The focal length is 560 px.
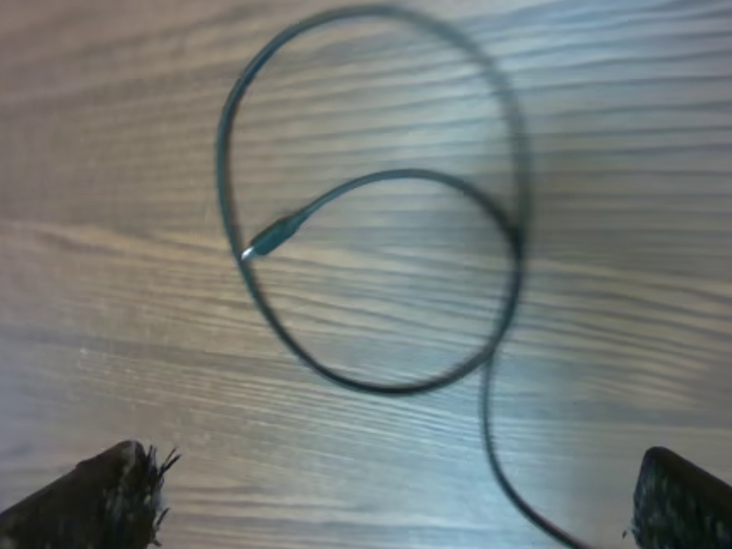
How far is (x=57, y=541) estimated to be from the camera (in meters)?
0.07

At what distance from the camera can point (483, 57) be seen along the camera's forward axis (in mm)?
251

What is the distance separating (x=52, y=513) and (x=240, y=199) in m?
0.25

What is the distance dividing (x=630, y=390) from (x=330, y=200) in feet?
0.59

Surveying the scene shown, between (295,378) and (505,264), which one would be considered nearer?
(505,264)

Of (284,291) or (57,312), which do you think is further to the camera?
(57,312)

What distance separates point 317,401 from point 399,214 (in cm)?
12.3

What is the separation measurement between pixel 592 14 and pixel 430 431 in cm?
22.5

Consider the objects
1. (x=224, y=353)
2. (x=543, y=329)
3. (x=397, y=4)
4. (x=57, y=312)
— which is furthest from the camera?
(x=57, y=312)

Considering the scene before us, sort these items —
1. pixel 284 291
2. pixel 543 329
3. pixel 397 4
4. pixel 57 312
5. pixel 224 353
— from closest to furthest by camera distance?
1. pixel 397 4
2. pixel 543 329
3. pixel 284 291
4. pixel 224 353
5. pixel 57 312

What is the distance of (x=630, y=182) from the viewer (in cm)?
24.6

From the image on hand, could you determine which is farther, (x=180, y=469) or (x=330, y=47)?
(x=180, y=469)

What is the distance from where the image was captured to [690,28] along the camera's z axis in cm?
22.3

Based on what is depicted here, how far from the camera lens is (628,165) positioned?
244 mm

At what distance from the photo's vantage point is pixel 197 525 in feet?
1.26

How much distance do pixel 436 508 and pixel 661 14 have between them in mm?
280

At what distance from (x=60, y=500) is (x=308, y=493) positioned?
29.4cm

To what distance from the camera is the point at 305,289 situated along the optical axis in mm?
311

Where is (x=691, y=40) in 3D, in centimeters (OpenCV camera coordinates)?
(13.8, -9.9, 22.4)

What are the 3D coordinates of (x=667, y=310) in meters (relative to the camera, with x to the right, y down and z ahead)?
(0.145, 0.017, 0.255)

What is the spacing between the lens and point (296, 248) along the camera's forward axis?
1.002 ft

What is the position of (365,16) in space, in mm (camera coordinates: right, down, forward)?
(0, -122, 262)

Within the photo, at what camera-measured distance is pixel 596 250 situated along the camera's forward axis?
25.8 cm
